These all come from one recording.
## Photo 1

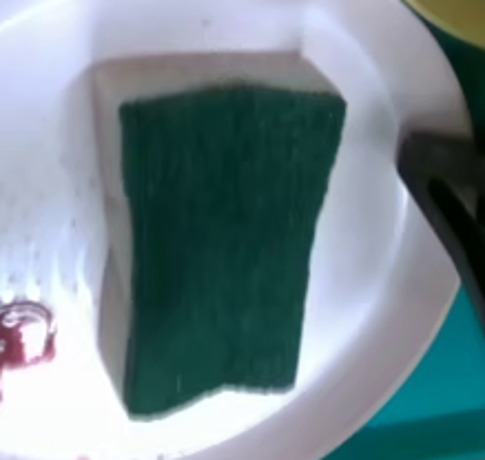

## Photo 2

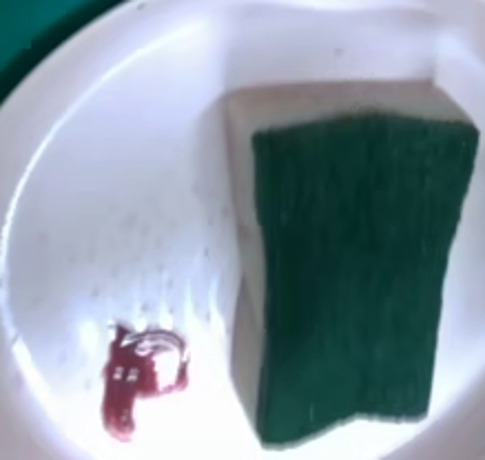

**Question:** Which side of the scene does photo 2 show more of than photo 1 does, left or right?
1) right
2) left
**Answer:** 2) left

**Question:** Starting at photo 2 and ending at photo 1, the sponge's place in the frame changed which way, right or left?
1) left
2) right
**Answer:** 1) left

